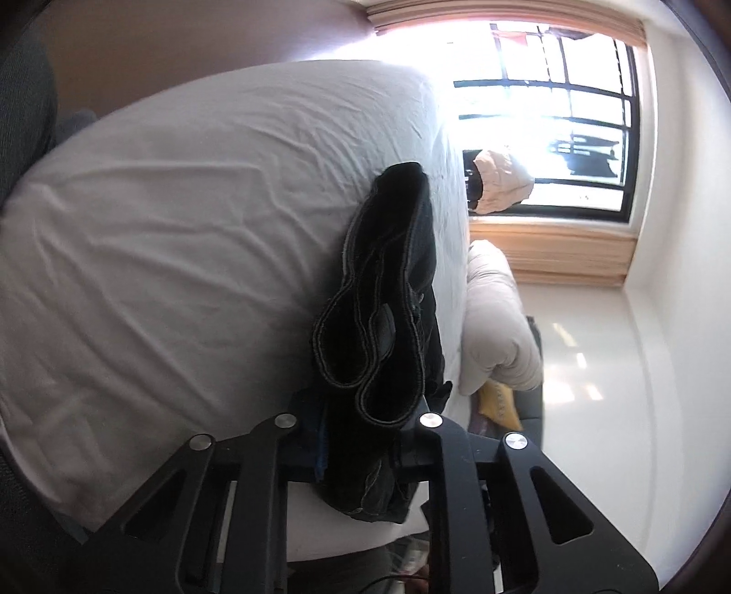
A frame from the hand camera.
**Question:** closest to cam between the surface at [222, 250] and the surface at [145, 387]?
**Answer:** the surface at [145, 387]

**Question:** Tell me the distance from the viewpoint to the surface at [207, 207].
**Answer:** about 0.09 metres

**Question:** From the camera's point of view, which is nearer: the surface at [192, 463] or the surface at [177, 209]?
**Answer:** the surface at [192, 463]

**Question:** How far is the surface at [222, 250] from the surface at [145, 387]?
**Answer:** about 0.06 metres

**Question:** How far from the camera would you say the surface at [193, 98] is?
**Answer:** about 0.07 metres

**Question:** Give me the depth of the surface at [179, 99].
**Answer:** about 0.07 metres

